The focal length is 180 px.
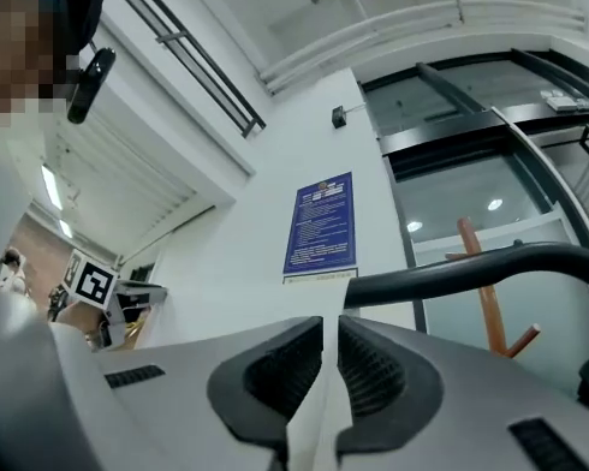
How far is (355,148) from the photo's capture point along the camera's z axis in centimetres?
85.6

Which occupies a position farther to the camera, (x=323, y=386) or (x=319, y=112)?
(x=319, y=112)

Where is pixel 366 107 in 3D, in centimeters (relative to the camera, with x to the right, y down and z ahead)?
(47.4, -90.5, 104.3)

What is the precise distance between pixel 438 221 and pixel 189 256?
68.90 inches

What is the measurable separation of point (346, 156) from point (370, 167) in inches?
7.22

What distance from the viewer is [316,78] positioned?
2.257m

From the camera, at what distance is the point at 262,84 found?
2474 mm

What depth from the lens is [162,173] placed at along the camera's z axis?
155.2cm

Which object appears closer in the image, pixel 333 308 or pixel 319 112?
pixel 333 308

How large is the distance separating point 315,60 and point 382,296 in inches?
125.97

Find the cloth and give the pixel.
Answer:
(313,435)

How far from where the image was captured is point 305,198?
866 millimetres

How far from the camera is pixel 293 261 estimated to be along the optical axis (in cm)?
71.8

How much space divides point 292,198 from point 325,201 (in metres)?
0.216

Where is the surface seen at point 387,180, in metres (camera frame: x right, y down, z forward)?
(0.378, -0.226, 0.664)

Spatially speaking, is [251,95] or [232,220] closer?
[232,220]

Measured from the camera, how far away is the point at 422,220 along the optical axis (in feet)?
2.800

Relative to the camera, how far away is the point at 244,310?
0.753 m
